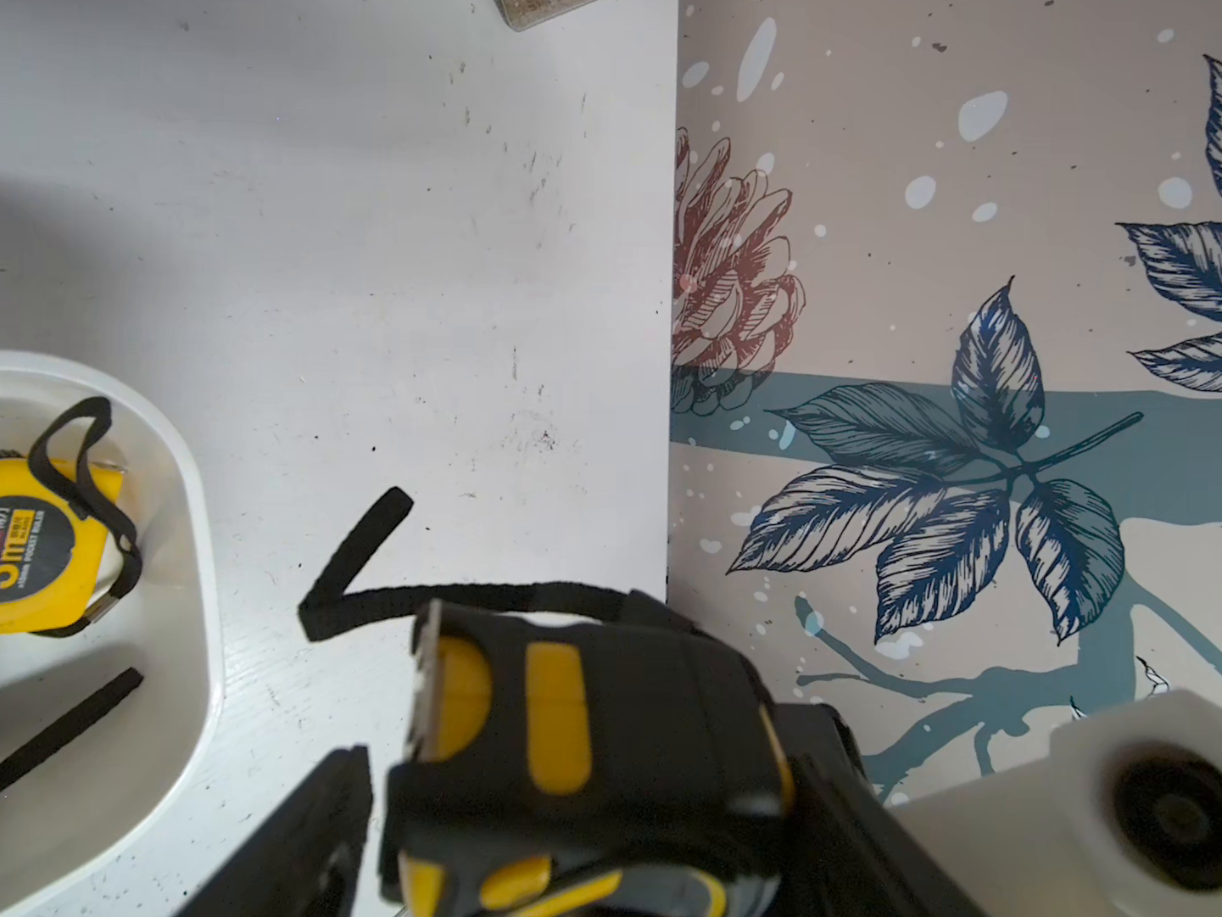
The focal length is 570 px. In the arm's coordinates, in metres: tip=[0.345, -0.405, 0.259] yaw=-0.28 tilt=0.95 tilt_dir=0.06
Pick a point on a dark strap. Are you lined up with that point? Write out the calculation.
Dark strap: pixel (83, 497)
Going straight down, the gripper lands at: (175, 538)
Error right in the image ≈ -0.018 m
Error up in the image ≈ 0.013 m
Image right, in the arm's axes = (cos(yaw), sin(yaw)) = (cos(-0.28), sin(-0.28)) = (0.961, -0.276)
Image up, in the arm's axes = (-sin(yaw), cos(yaw)) = (0.276, 0.961)
Move = error right × image right + error up × image up = -0.018 × (0.961, -0.276) + 0.013 × (0.276, 0.961) = (-0.014, 0.017) m
Target = tip + move = (0.345, -0.405) + (-0.014, 0.017) = (0.331, -0.388) m
Length of the move = √((-0.014)² + 0.017²) = 0.022 m
Lined up (within 0.02 m)? 0.022 ≥ 0.02, so no
